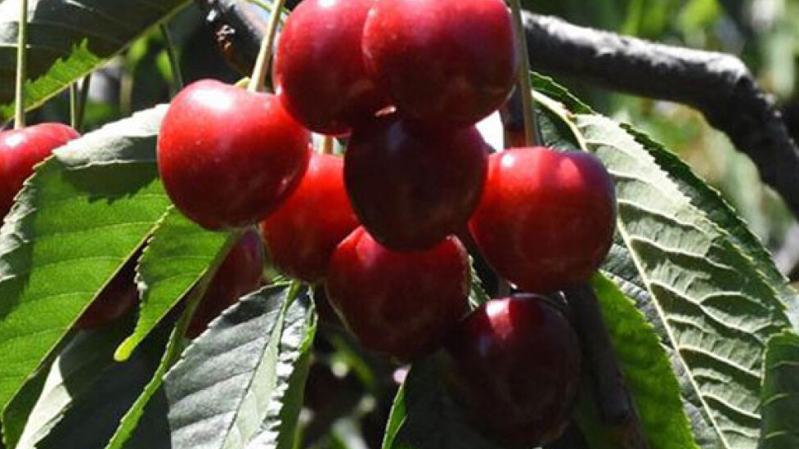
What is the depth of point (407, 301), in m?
0.94
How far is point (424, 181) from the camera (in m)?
0.92
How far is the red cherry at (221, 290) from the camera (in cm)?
99.7
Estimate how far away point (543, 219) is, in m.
0.93
